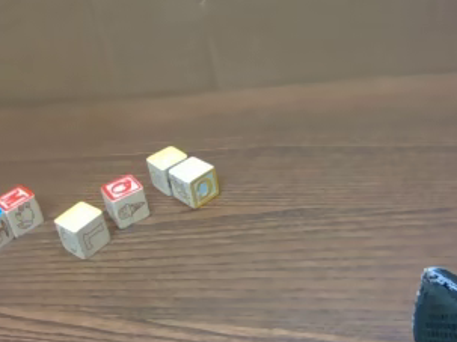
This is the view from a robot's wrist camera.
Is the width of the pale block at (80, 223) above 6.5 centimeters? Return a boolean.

False

